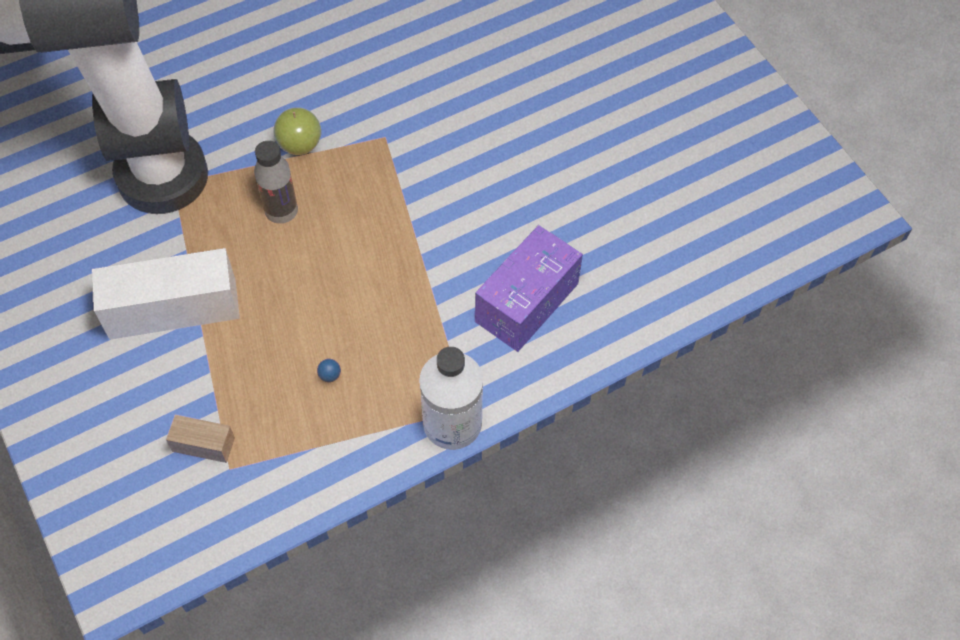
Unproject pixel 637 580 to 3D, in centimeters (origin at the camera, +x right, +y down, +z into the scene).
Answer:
(25.9, 42.8, 203.7)

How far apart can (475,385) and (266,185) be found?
0.387 meters

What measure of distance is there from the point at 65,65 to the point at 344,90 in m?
0.388

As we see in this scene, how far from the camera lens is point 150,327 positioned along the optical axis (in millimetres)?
1492

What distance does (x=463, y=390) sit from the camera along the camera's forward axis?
52.23 inches

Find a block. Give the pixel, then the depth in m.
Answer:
[200,438], 1.399 m

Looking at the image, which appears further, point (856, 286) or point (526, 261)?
point (856, 286)

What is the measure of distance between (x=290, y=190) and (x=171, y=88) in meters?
0.186

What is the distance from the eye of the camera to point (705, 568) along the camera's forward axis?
6.717ft

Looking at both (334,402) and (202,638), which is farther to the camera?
(202,638)

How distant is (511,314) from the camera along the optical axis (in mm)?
1437

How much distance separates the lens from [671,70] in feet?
5.602

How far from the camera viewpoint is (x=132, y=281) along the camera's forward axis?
4.777 feet

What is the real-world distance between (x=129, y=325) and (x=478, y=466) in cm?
81.2

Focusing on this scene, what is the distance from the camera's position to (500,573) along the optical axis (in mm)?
2041

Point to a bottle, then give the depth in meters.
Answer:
(274, 183), 1.505 meters

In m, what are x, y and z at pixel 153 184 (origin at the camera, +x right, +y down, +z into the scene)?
(-0.413, -0.171, 1.567)

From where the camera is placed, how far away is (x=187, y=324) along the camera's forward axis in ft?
4.930

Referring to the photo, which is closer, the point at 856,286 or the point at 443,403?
the point at 443,403
